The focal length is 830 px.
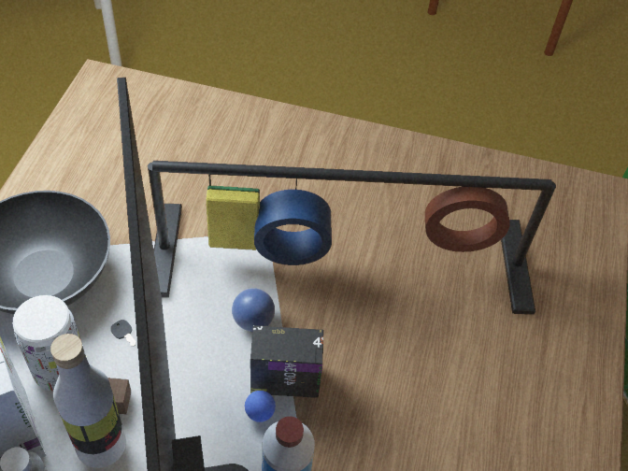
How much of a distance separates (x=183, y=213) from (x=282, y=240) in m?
0.18

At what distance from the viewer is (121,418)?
1009mm

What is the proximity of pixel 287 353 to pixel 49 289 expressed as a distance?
361mm

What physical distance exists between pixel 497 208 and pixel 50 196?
1.989 feet

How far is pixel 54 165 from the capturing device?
1.25m

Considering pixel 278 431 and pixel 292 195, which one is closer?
pixel 278 431

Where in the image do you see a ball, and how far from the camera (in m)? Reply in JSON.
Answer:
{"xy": [252, 308], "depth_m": 1.054}

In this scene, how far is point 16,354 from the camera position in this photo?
105.3cm

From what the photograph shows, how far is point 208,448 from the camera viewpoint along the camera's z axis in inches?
39.05

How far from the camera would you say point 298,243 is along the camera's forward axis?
3.656ft

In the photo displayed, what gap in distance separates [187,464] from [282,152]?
69.1 centimetres

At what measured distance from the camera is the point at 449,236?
3.638ft

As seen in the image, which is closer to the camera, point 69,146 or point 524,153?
point 69,146

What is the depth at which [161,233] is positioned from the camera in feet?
3.68

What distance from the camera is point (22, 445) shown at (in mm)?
929

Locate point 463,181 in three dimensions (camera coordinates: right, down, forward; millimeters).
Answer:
(186, -67, 1034)

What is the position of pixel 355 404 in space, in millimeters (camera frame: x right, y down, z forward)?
(52, 212, 1040)

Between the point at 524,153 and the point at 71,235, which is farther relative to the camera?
the point at 524,153
